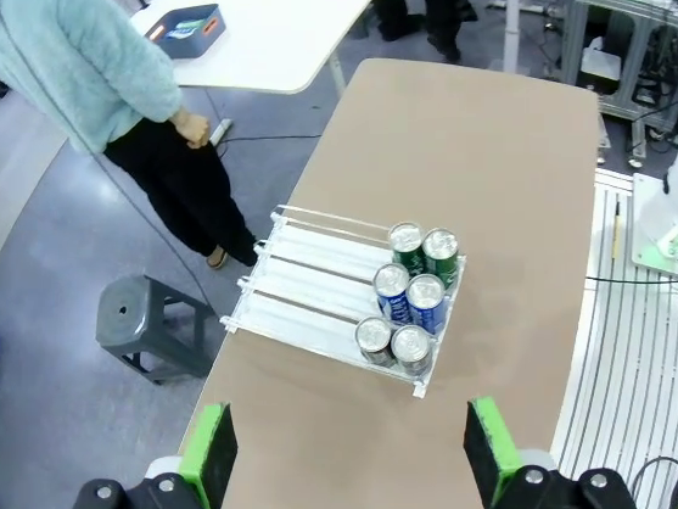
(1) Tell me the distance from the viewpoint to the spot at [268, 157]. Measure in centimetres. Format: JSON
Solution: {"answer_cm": 222.8}
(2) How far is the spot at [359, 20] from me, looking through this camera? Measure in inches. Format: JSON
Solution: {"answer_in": 101.9}
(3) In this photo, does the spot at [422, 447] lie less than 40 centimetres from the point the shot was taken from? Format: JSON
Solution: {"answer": false}
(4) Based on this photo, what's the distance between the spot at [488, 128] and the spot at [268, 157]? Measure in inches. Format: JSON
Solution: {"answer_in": 60.5}
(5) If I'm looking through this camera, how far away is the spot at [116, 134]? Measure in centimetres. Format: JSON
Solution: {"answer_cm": 102.6}
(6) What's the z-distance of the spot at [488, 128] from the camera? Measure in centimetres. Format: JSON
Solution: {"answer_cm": 87.2}
